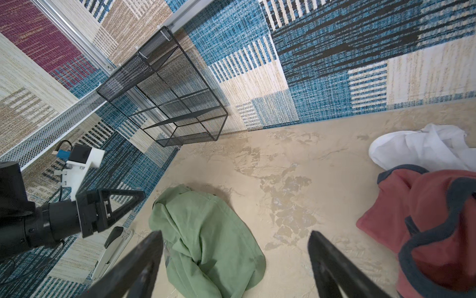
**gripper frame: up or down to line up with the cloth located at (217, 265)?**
For pointing at the cloth located at (217, 265), the required vertical shift in the end effector's frame is down.

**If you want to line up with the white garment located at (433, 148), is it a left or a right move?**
Easy: right.

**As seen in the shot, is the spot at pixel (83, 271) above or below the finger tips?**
The spot at pixel (83, 271) appears below the finger tips in the shot.

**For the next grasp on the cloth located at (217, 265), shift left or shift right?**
Left, I think.

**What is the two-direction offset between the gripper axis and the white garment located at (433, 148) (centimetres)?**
Move the gripper 32.2 centimetres right and 3.5 centimetres down.

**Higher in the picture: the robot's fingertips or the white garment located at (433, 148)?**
The white garment located at (433, 148) is higher in the picture.

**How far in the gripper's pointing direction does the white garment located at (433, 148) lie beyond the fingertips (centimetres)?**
About 17.4 centimetres along the axis.

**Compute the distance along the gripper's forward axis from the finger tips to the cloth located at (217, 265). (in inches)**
That'd be 6.0 inches.

